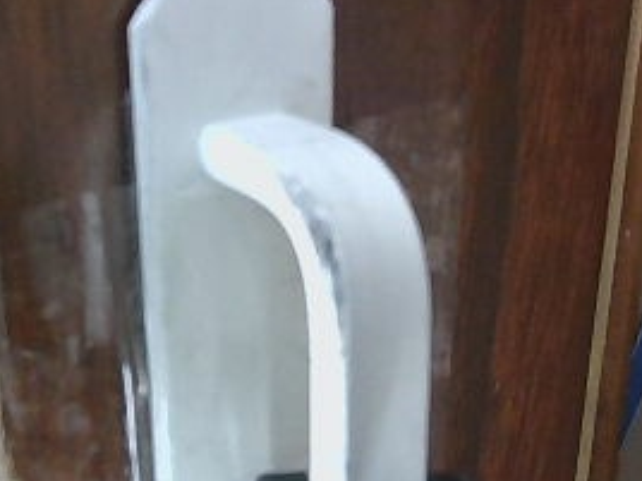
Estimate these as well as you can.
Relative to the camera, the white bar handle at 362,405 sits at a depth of 130 millimeters.
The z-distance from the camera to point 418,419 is 135 millimeters.
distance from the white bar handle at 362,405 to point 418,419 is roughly 9 millimeters
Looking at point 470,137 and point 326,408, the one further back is point 470,137.
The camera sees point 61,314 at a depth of 141 millimeters.
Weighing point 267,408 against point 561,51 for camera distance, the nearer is point 267,408.
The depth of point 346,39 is 160 millimeters.
